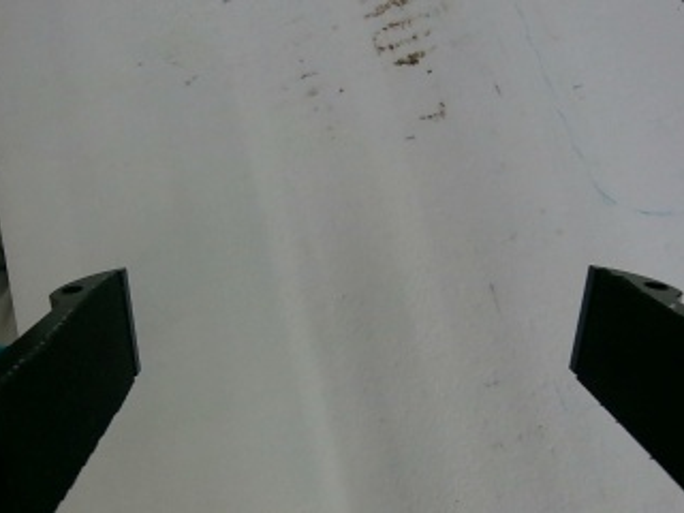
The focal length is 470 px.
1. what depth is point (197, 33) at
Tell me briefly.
The distance between the lens and point (197, 33) is 0.254 m.
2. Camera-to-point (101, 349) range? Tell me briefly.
Point (101, 349) appears at a camera distance of 0.082 m.
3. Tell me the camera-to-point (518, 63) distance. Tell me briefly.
The camera sees point (518, 63) at a depth of 0.247 m.
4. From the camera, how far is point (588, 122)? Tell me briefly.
From where the picture was taken, point (588, 122) is about 0.242 m away.
